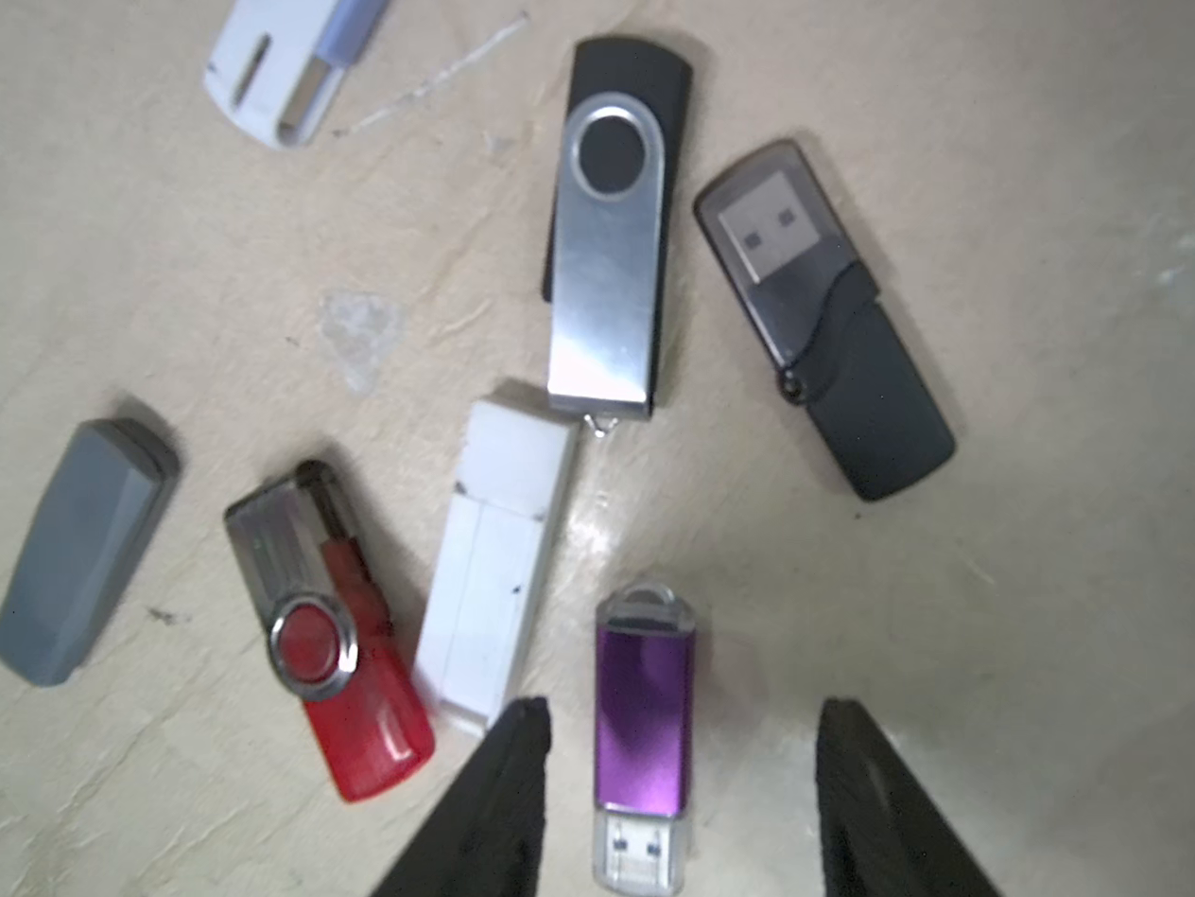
Question: real length of the purple flash drive at pixel (646,618) (centimetres)? A rough figure will do. Number only.
Answer: 5

Question: Is the purple flash drive at pixel (646,618) small enough across to fit a 3 cm opening?
Answer: yes

Question: How far away from the viewer does the purple flash drive at pixel (646,618) sit (centimetres)? A rough figure will do. Number only.
Answer: 11

